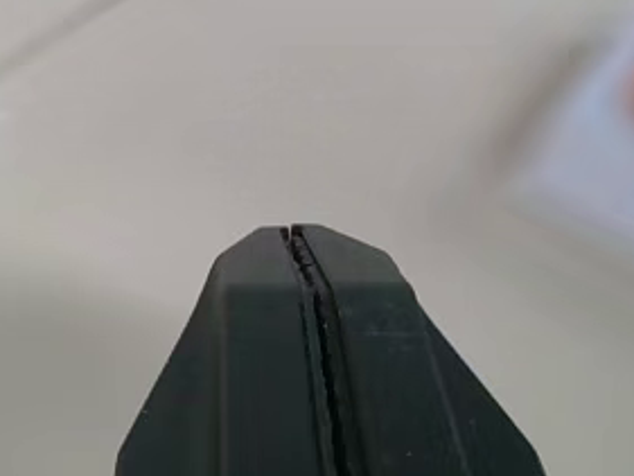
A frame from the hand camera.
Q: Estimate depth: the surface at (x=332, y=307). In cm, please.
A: approx. 7.5 cm
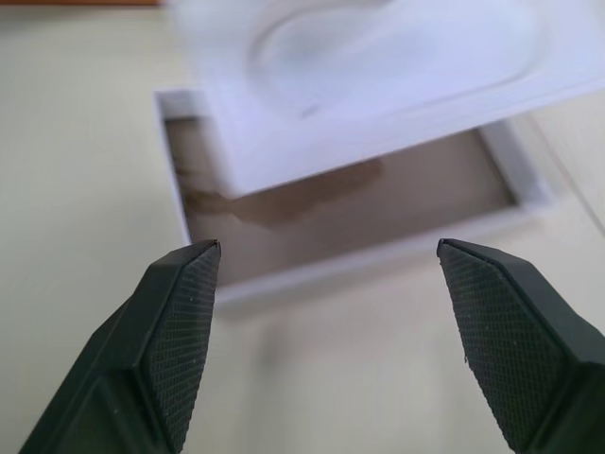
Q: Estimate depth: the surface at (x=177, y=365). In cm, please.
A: approx. 6.9 cm
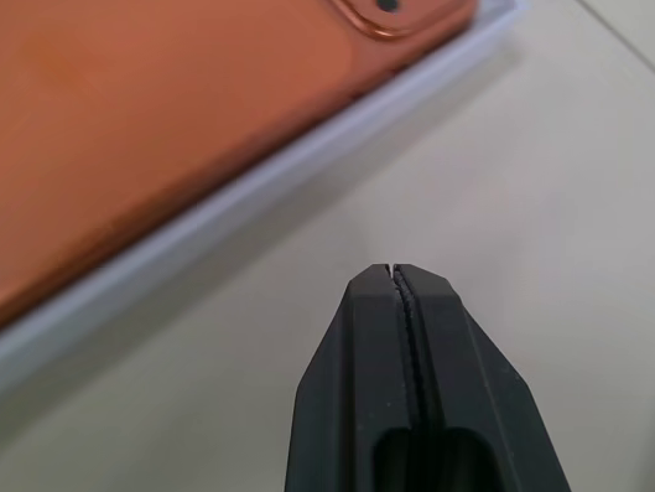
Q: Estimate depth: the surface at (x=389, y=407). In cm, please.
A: approx. 6.0 cm
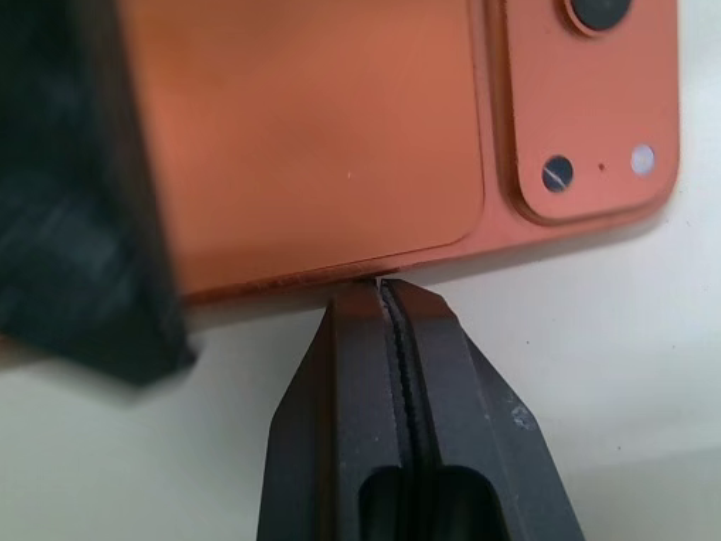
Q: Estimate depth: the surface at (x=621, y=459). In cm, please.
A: approx. 10.6 cm
